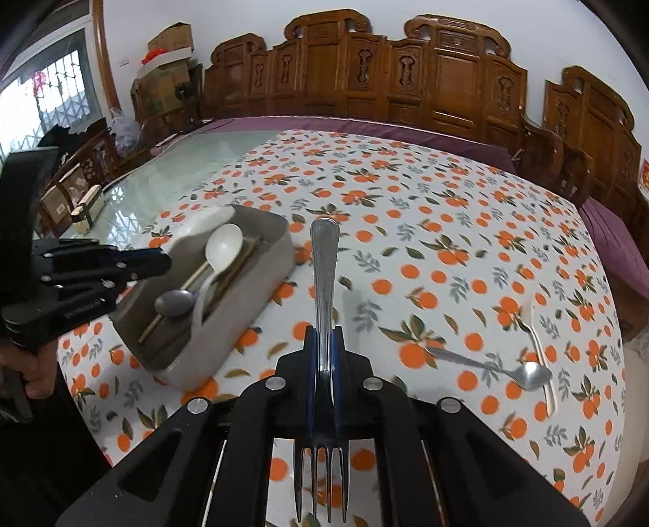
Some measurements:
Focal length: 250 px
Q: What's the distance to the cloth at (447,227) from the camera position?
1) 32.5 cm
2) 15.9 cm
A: 1
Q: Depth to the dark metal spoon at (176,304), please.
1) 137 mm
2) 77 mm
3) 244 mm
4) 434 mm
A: 3
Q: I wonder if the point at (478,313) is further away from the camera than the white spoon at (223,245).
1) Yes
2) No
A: 2
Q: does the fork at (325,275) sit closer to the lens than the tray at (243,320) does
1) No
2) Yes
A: 2
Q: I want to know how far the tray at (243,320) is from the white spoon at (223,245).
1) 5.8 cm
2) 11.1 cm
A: 2
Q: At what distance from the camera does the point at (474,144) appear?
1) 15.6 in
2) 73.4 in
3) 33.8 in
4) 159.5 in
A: 3
